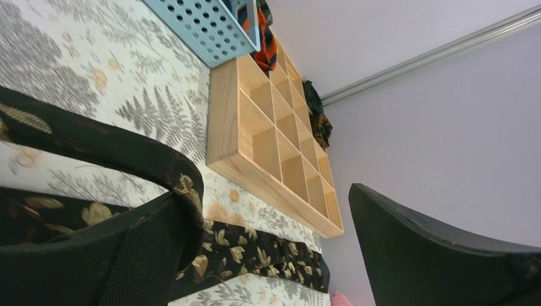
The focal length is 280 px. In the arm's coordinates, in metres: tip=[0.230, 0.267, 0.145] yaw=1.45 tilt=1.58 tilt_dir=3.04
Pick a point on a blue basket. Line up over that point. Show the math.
Blue basket: at (200, 19)
Spot straight below the gripper: (107, 243)
Gap right in the image ≈ -0.024 m, after correcting for the viewing angle (in raw pixels, the point is right of the landing spot)
Gap up in the image ≈ 0.283 m
Image right, in the arm's axes = (cos(yaw), sin(yaw)) = (cos(1.45), sin(1.45)) = (0.121, 0.993)
Image up, in the arm's axes = (-sin(yaw), cos(yaw)) = (-0.993, 0.121)
Move = gap right × image right + gap up × image up = -0.024 × (0.121, 0.993) + 0.283 × (-0.993, 0.121) = (-0.284, 0.010) m
New position = tip + move = (0.230, 0.267) + (-0.284, 0.010) = (-0.054, 0.277) m
Distance to move = √((-0.284)² + 0.010²) = 0.284 m
Already lined up (within 0.02 m)? 0.284 ≥ 0.02, so no
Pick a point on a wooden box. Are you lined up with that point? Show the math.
Wooden box: at (265, 153)
Spot straight below the gripper: (107, 243)
Gap right in the image ≈ 0.178 m
Gap up in the image ≈ 0.216 m
Image right, in the arm's axes = (cos(yaw), sin(yaw)) = (cos(1.45), sin(1.45)) = (0.121, 0.993)
Image up, in the arm's axes = (-sin(yaw), cos(yaw)) = (-0.993, 0.121)
Move = gap right × image right + gap up × image up = 0.178 × (0.121, 0.993) + 0.216 × (-0.993, 0.121) = (-0.193, 0.203) m
New position = tip + move = (0.230, 0.267) + (-0.193, 0.203) = (0.037, 0.470) m
Distance to move = √((-0.193)² + 0.203²) = 0.280 m
Lined up (within 0.02 m)? 0.280 ≥ 0.02, so no
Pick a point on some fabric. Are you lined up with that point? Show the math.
Fabric: at (265, 57)
Spot straight below the gripper: (107, 243)
Gap right in the image ≈ 0.116 m
Gap up in the image ≈ 0.394 m
Image right, in the arm's axes = (cos(yaw), sin(yaw)) = (cos(1.45), sin(1.45)) = (0.121, 0.993)
Image up, in the arm's axes = (-sin(yaw), cos(yaw)) = (-0.993, 0.121)
Move = gap right × image right + gap up × image up = 0.116 × (0.121, 0.993) + 0.394 × (-0.993, 0.121) = (-0.377, 0.163) m
New position = tip + move = (0.230, 0.267) + (-0.377, 0.163) = (-0.147, 0.430) m
Distance to move = √((-0.377)² + 0.163²) = 0.411 m
Lined up (within 0.02 m)? 0.411 ≥ 0.02, so no
